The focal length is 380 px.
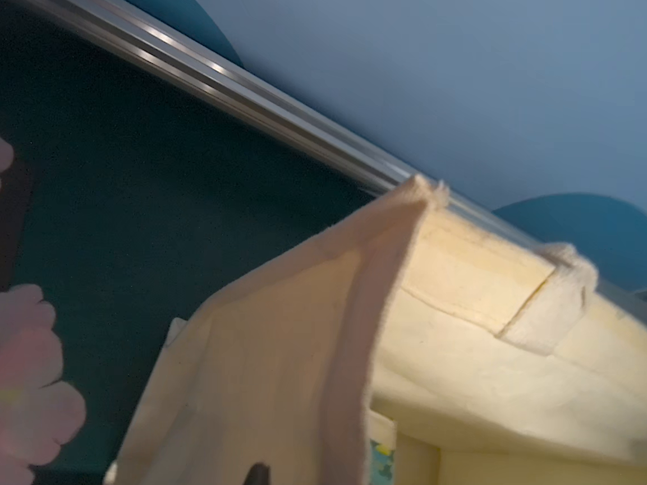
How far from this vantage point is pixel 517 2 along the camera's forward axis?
0.307m

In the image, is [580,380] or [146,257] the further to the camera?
[146,257]

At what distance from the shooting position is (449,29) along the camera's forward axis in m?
0.337

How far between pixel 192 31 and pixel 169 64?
3.9 cm

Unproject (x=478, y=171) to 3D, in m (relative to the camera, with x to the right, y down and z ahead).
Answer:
(0.199, -0.086, 0.496)

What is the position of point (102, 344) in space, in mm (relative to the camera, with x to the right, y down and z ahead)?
(-179, 78, 299)

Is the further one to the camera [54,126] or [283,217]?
[283,217]

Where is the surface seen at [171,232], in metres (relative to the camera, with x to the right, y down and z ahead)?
(-0.146, -0.009, 0.354)

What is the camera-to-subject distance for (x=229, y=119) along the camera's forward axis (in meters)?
0.417

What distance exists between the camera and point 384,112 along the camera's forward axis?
43.4 centimetres

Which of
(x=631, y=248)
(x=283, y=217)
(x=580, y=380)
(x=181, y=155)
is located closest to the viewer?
(x=580, y=380)

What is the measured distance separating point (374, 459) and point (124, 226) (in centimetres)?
28.0

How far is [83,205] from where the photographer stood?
31.8cm

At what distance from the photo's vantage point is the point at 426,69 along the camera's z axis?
37.7 cm

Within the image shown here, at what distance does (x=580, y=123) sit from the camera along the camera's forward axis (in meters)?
0.405

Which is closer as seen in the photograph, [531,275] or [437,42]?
[531,275]

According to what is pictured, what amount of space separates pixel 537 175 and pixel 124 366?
50.1 cm

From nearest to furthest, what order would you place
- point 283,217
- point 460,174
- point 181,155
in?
point 181,155 → point 283,217 → point 460,174

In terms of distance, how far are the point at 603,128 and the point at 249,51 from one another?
0.376 metres

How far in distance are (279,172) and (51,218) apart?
22.7 centimetres

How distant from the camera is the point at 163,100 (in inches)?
15.01

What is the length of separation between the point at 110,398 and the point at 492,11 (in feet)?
1.404

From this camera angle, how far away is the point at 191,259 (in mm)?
358
